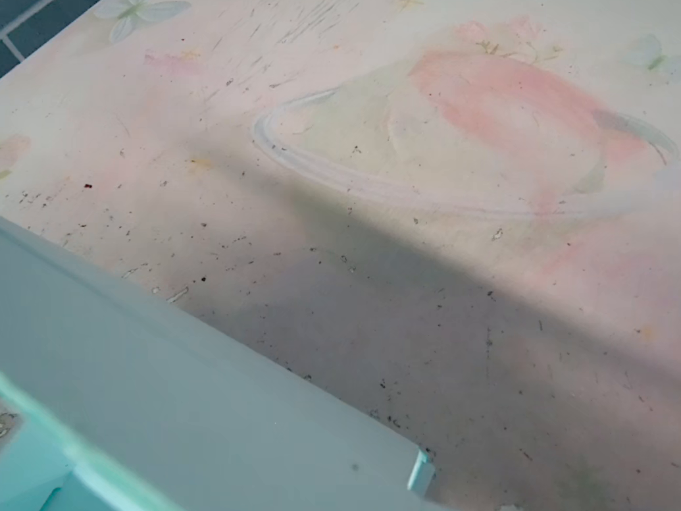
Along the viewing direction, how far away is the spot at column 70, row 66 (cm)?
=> 45.5 centimeters
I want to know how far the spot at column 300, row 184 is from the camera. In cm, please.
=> 30.8 centimeters
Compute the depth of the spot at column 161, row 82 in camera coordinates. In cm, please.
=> 40.9 centimeters
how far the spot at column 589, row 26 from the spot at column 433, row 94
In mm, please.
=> 125 millimeters
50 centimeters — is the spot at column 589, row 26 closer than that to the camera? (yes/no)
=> yes
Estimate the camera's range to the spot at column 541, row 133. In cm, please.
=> 29.1 centimeters
